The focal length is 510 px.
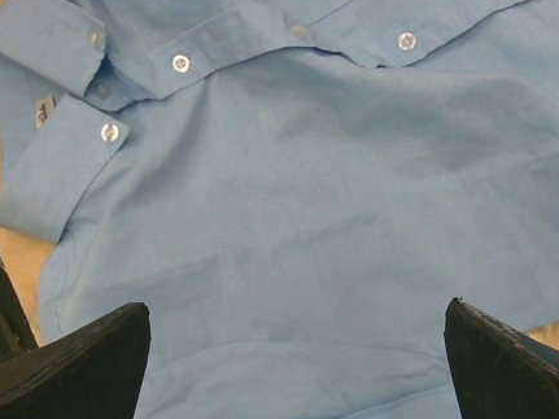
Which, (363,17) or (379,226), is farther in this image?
(363,17)

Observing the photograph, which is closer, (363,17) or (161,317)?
(161,317)

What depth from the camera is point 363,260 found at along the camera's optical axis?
0.306 m

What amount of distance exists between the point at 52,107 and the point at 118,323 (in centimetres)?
27.2

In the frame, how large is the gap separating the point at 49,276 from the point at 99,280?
0.046 meters

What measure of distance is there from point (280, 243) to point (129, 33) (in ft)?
0.525

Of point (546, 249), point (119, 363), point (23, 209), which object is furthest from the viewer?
point (23, 209)

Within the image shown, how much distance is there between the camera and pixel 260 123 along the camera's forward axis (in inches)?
13.08

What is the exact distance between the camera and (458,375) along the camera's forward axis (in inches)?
5.16

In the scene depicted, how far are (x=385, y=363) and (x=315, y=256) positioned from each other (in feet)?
0.251

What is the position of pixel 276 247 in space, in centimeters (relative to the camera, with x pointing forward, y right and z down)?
(31.5, -0.1, 2.4)

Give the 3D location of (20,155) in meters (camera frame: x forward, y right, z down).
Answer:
(0.362, -0.179, -0.037)

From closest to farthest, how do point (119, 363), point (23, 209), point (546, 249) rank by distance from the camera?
point (119, 363), point (546, 249), point (23, 209)

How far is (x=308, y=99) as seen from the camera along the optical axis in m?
0.323

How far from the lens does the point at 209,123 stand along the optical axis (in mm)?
335

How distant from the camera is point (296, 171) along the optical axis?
32.4 centimetres

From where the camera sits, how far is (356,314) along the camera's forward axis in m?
0.301

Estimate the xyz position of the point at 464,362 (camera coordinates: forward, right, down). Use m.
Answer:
(0.126, 0.048, 0.039)

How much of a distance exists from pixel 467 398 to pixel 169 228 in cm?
22.6

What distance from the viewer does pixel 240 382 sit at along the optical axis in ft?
0.996

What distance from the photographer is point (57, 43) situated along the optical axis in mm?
317

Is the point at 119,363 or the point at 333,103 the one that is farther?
the point at 333,103

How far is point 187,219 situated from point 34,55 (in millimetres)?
135
